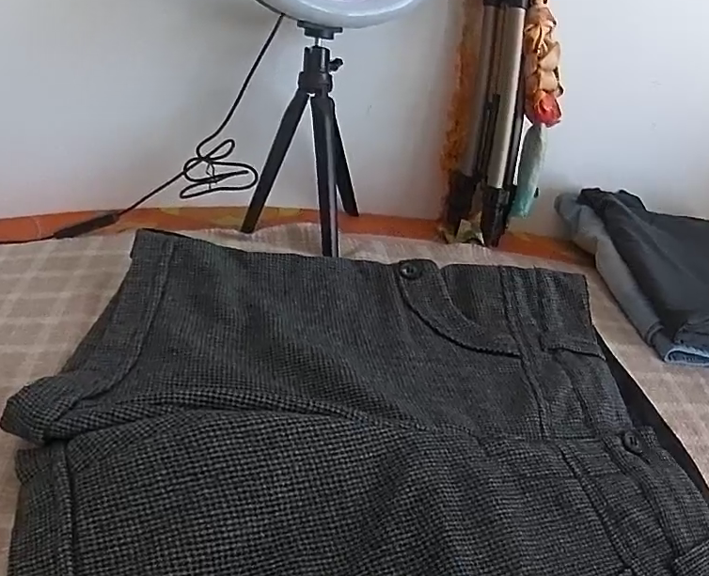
(1) Depth of the spot at x=557, y=311 from the viewer? I need it in cm.
Solution: 45.6 centimeters
(2) Tell me how far into the scene the spot at x=542, y=124 sits, measured from the camera. I need it in cm.
Solution: 58.3 centimeters
(3) In this picture, how far from the camera is the spot at x=114, y=360? I need it in cm.
Solution: 34.1 centimeters
(4) In terms of distance from the camera, does the spot at x=648, y=313 exceed the spot at x=349, y=440? (Y/N)
Solution: Y
(5) Work out how far the spot at x=298, y=400 is from the spot at x=114, y=360. I need it in cm.
Solution: 13.4 centimeters
(6) How far into the scene is the spot at x=298, y=400, counting from the camera? I need it in cm.
Solution: 28.9 centimeters
(7) Report the depth value at the spot at x=433, y=415. I need it in cm.
Solution: 31.4 centimeters
